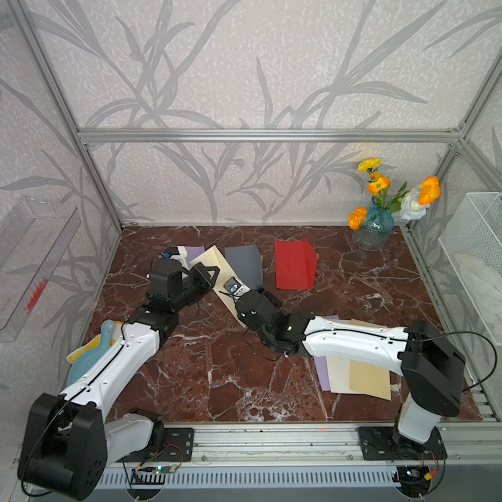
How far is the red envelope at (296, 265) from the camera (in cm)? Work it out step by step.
Edges: (275, 266), (317, 264)
True span ≈ 14.7 cm
Span in the image = √((317 - 275)² + (266 - 264)²) = 42 px
Focal length ≈ 310 px
Depth = focal length · true span / span in the image = 310 · 14.7 / 42 = 108.5 cm
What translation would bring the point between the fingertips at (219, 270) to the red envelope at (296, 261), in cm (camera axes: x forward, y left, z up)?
29.8, -24.8, 1.4
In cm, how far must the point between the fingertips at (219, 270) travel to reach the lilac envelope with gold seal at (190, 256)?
8.7
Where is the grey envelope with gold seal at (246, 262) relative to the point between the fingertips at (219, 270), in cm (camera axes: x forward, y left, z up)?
29.5, -6.6, 1.0
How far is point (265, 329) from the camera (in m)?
0.621
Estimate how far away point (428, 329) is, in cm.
48.1
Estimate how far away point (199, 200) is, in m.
1.189
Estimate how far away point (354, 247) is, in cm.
116.8
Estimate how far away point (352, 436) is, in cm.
79.9
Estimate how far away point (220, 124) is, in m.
0.961
